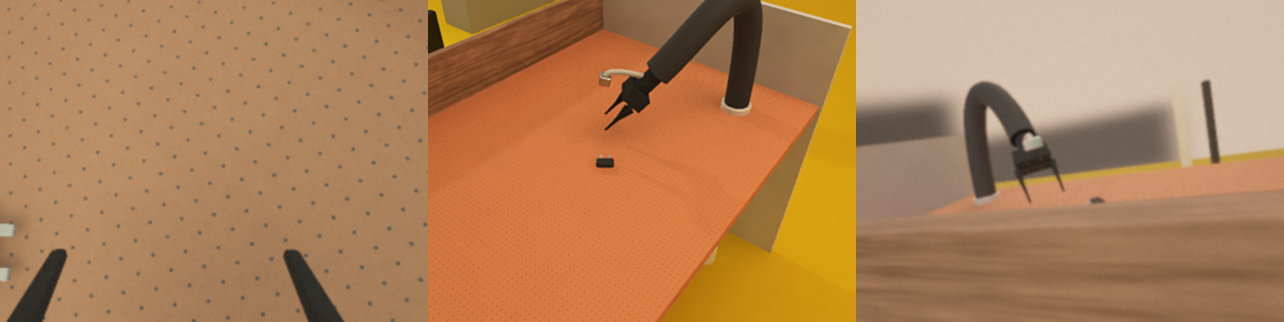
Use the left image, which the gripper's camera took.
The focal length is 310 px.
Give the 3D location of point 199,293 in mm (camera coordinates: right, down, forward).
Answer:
(-8, 67, 149)

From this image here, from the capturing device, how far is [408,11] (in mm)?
199

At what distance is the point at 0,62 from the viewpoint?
178 mm

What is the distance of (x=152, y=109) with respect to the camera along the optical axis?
0.17 metres

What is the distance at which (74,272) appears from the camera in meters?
0.15

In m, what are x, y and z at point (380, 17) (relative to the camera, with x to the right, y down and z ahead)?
(0.091, -0.080, 0.197)

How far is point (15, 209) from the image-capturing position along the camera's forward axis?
15.5 cm

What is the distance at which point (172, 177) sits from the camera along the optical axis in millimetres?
165

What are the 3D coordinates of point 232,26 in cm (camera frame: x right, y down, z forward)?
(0.9, -7.7, 19.2)

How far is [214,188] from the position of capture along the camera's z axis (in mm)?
165

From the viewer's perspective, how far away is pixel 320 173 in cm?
17.0

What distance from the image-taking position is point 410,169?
173 millimetres
